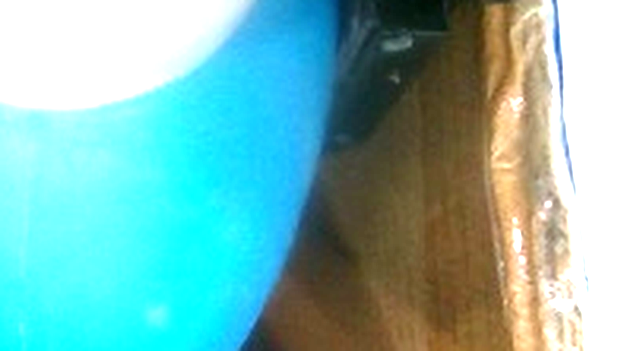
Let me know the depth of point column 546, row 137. 77 mm
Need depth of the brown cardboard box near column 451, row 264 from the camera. 89 mm
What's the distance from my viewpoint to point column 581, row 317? 73 mm
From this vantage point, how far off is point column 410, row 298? 87 mm
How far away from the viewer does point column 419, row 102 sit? 87 mm
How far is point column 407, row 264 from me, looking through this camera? 88 mm
